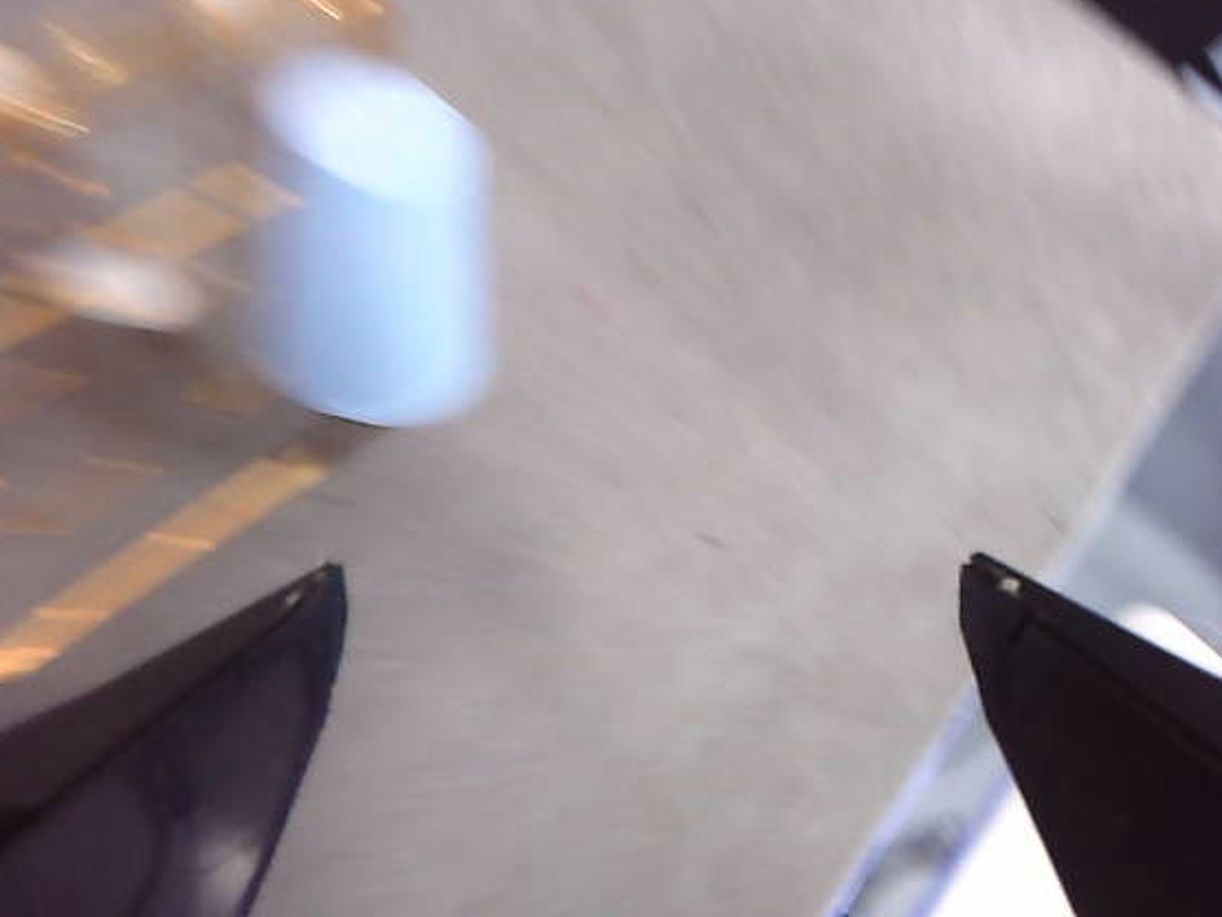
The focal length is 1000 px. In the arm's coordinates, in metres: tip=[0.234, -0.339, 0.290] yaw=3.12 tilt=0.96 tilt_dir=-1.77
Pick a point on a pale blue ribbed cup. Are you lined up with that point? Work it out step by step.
Pale blue ribbed cup: at (370, 278)
Going straight down, the gripper lands at: (469, 878)
Gap right in the image ≈ -0.061 m
Gap up in the image ≈ 0.164 m
Image right, in the arm's axes = (cos(yaw), sin(yaw)) = (cos(3.12), sin(3.12)) = (-1.000, 0.022)
Image up, in the arm's axes = (-sin(yaw), cos(yaw)) = (-0.022, -1.000)
Move = gap right * image right + gap up * image up = -0.061 * (-1.000, 0.022) + 0.164 * (-0.022, -1.000) = (0.057, -0.165) m
New position = tip + move = (0.234, -0.339) + (0.057, -0.165) = (0.291, -0.504) m
Length of the move = sqrt(0.057^2 + (-0.165)^2) = 0.175 m
Lined up (within 0.02 m)? 0.175 >= 0.02, so no
